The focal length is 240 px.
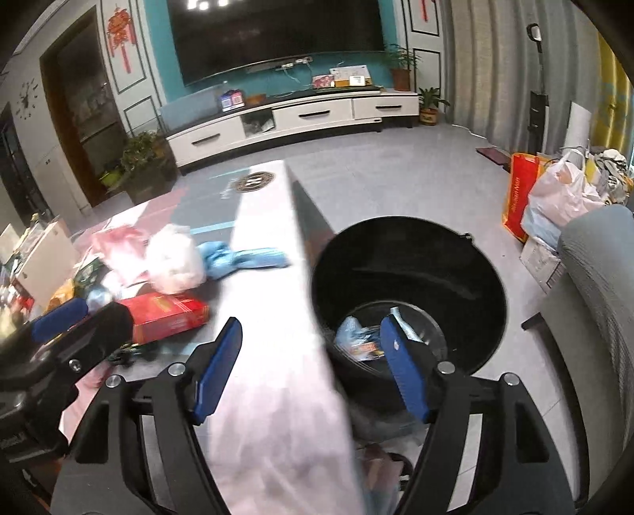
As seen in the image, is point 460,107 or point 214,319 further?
point 460,107

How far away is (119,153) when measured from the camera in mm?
2461

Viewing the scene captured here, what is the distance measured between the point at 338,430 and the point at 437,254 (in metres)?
0.26

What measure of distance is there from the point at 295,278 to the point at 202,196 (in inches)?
12.48

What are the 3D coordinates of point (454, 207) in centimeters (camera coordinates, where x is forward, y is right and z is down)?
(99.1, 65.7, -23.2)

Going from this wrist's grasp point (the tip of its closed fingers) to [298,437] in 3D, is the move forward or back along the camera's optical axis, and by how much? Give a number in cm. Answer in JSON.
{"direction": "forward", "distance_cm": 2.8}

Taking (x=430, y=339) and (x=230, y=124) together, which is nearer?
(x=430, y=339)

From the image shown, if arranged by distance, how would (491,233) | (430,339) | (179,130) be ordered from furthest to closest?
(179,130) → (491,233) → (430,339)

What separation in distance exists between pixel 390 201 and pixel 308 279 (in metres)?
0.93

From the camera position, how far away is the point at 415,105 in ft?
5.36

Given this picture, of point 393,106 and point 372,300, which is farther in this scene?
point 393,106

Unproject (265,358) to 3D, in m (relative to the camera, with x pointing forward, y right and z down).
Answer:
(0.211, -0.045, 0.094)

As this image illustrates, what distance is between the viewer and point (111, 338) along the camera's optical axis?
74 millimetres

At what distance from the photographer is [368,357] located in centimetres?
33.1

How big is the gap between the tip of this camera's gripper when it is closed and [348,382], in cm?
11.8

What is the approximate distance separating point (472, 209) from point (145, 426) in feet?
4.25

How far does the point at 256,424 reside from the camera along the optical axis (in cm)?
16.7

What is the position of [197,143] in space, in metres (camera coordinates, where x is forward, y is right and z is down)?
(1.555, -0.882, -0.862)

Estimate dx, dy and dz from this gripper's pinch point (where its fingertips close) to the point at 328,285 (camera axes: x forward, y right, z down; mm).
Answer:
(177, 17, -1)

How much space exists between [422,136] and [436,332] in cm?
184.5

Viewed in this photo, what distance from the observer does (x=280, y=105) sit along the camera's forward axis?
1514mm

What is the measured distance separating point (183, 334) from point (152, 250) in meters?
0.10

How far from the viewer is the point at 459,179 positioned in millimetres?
1167

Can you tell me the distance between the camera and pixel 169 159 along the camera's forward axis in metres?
1.54

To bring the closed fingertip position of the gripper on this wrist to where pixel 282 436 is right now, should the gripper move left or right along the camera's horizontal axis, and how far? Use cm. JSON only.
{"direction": "left", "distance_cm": 2.7}

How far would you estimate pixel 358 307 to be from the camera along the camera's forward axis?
16.36 inches

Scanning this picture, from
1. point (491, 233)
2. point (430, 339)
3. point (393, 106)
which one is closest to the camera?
point (430, 339)
